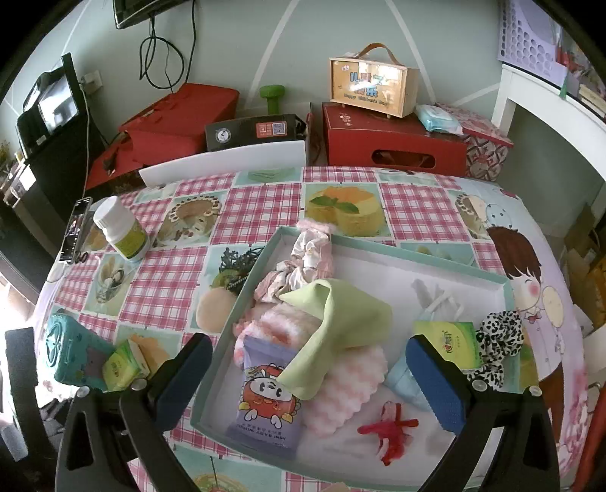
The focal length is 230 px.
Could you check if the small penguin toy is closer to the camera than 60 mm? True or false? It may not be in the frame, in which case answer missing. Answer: missing
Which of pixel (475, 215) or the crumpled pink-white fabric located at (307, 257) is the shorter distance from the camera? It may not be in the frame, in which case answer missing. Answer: crumpled pink-white fabric located at (307, 257)
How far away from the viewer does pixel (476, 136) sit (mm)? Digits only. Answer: 393
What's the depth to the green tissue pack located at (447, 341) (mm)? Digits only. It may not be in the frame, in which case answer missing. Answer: 160
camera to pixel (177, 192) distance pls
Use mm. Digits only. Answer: 376
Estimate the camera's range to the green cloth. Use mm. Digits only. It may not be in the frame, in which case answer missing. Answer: 139
